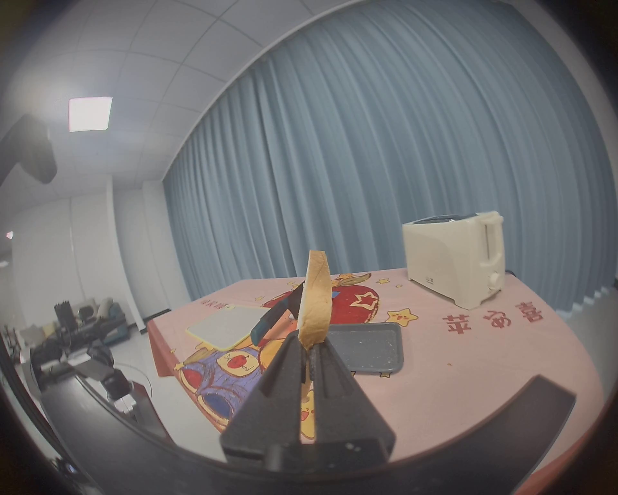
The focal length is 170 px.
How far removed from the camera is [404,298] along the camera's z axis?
0.332 metres

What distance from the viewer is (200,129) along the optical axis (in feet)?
5.517

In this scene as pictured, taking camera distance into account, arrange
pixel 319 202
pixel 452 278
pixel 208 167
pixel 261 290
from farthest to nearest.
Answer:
pixel 208 167, pixel 319 202, pixel 261 290, pixel 452 278

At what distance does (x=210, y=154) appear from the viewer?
162.0 cm

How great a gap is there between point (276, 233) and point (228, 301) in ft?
2.638

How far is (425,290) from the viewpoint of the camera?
333 mm

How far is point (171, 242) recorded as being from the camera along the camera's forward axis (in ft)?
9.095

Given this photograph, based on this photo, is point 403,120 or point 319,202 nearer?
point 403,120

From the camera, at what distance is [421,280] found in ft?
1.140

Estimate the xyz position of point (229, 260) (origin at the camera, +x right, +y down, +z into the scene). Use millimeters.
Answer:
(-900, 150, 1769)

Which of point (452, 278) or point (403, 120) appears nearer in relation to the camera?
point (452, 278)

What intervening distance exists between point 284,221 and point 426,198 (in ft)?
3.088

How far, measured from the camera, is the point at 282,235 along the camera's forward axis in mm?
1310

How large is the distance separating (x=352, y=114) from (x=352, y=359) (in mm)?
1145

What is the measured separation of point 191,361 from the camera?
0.256 metres

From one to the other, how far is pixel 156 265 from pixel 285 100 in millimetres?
3508

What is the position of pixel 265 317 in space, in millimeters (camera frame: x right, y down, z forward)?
(-84, 135, 299)

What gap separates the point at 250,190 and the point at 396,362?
152.3cm

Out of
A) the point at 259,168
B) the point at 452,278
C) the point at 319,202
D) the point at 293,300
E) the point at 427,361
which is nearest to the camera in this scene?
the point at 427,361

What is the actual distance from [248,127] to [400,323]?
1728mm

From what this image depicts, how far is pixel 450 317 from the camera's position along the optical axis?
0.218m

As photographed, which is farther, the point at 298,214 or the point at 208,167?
the point at 208,167

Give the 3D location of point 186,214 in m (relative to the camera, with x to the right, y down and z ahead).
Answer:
(-1.888, -0.501, 2.208)
